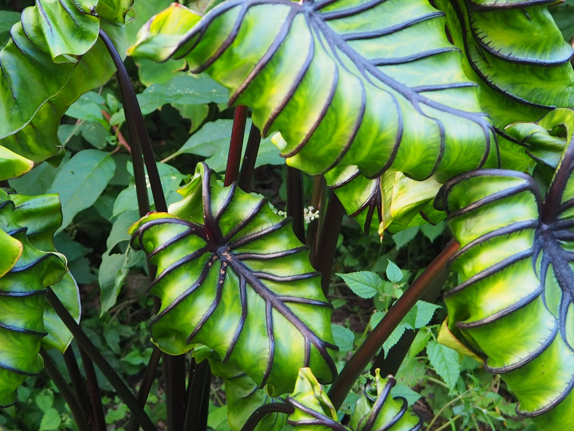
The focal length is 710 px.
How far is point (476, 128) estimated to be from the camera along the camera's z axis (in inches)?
23.3

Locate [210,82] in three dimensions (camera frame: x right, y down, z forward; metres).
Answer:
(-0.15, -0.27, 1.40)

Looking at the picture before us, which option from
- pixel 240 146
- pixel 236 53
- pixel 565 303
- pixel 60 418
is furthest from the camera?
pixel 60 418

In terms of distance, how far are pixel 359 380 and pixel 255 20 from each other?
0.84m

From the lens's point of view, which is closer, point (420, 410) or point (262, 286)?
point (262, 286)

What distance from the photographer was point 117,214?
1.21m

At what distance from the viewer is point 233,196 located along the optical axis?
751 mm

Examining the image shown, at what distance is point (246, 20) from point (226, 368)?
42 centimetres

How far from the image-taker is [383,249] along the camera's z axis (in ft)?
5.93

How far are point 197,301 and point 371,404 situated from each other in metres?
0.22

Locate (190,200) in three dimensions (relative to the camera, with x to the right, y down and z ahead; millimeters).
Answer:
(-106, -16, 765)

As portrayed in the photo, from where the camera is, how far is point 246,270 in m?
0.75

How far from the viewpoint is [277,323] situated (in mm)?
717

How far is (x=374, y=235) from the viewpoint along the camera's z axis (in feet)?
5.79

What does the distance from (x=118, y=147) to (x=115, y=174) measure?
11cm

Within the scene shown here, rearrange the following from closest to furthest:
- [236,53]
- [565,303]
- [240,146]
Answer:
[236,53]
[565,303]
[240,146]

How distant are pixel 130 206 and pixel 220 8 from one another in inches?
25.9

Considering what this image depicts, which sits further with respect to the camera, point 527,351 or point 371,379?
point 371,379

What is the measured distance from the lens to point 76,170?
1.26m

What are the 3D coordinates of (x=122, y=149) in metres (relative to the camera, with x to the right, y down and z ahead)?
(-0.38, -0.15, 1.60)

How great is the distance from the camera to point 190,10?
524 millimetres

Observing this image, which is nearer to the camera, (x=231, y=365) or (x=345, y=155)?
(x=345, y=155)

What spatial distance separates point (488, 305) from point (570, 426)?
0.11m
